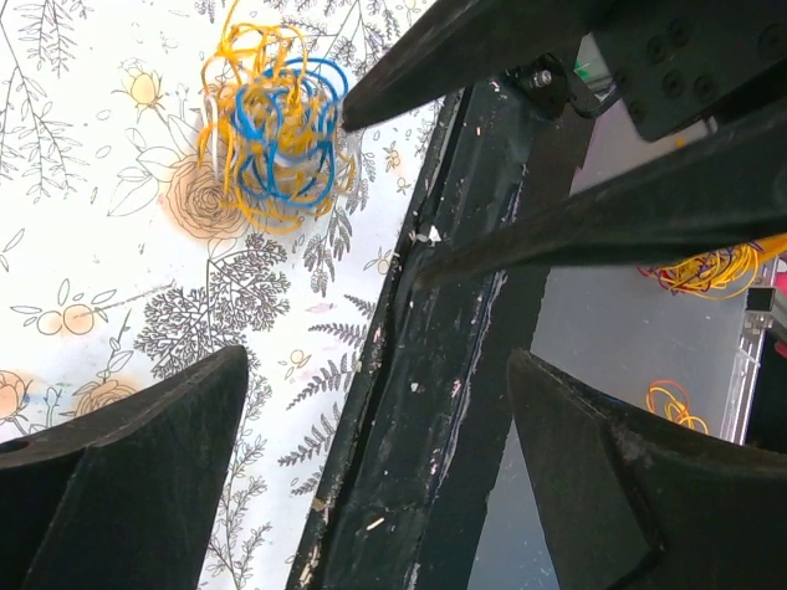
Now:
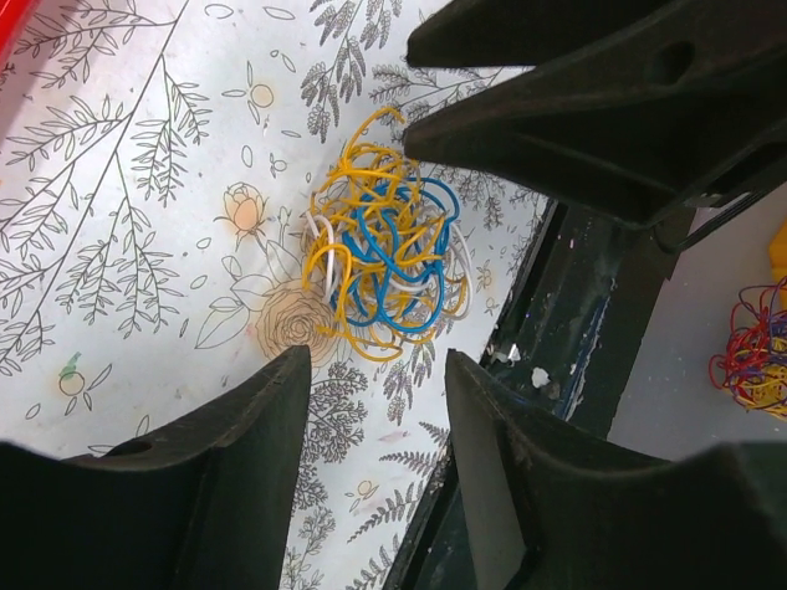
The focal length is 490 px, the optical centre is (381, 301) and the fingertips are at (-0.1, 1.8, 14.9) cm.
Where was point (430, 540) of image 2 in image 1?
[373, 414]
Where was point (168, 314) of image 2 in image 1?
[76, 182]
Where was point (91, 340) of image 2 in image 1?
[0, 204]
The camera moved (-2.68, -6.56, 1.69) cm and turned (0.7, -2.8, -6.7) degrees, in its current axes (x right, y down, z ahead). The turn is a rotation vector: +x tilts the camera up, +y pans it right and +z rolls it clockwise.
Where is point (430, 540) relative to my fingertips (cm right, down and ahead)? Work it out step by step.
Same point in image 1: (373, 414)
Lens distortion: small
Without the rotation = (373, 414) rotated by (-0.7, 2.8, 6.7) degrees = (383, 420)
Parallax in y = 420 - 540 = -120 px
Pixels from centre = 420 - 301 = 119 px
Depth = (focal length * move down - pixels from centre * move ahead) / parallax = (490 * (-6.56) - 119 * 1.69) / (-120) = (-3214.4 - 201.11) / (-120) = -3415.51 / (-120) = 28.5 cm
Right of the camera: about 2.9 cm
Down from the camera: about 14.0 cm
Offset = (right, down, depth) - fingertips = (2.9, 14.0, 28.5) - (-0.1, 1.8, 14.9) = (3.0, 12.2, 13.6) cm
Between the fingers? no
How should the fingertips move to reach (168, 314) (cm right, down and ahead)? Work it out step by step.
Same point in image 1: (76, 182)
Lens distortion: small
Without the rotation = (76, 182) rotated by (-0.7, 2.8, 6.7) degrees = (124, 159)
Parallax in y = 159 - 314 = -155 px
Pixels from centre = 159 - 301 = -142 px
Depth = (focal length * move down - pixels from centre * move ahead) / parallax = (490 * (-6.56) - (-142) * 1.69) / (-155) = (-3214.4 - (-239.98)) / (-155) = -2974.42 / (-155) = 19.2 cm
Right of the camera = (x - centre x) * depth / focal length = (168 - 381) * 19.2 / 490 = -8.3 cm
Down from the camera = (y - centre y) * depth / focal length = (314 - 301) * 19.2 / 490 = 0.5 cm
Offset = (right, down, depth) - fingertips = (-8.3, 0.5, 19.2) - (-0.1, 1.8, 14.9) = (-8.2, -1.3, 4.3) cm
Between the fingers? no
